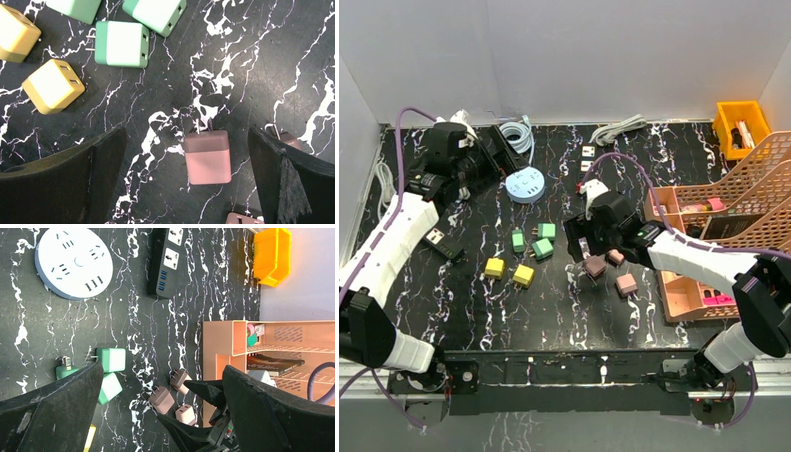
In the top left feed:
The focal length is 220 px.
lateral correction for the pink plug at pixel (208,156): right
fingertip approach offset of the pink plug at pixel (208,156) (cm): 1
